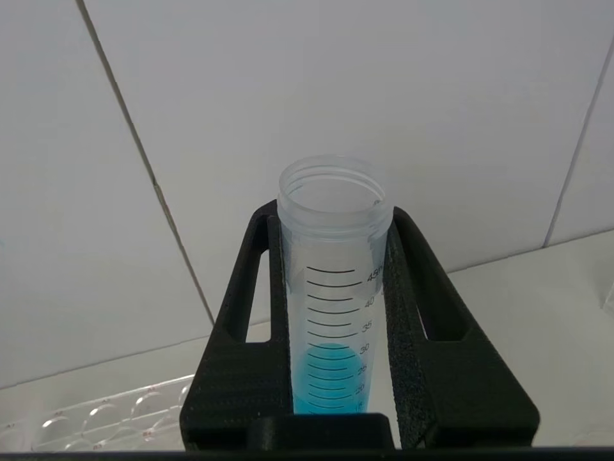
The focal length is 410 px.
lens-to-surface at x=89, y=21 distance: 249 mm
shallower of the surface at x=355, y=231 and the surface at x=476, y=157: the surface at x=355, y=231
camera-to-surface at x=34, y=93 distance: 266 mm
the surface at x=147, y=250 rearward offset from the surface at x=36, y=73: 105 mm
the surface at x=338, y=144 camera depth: 347 mm
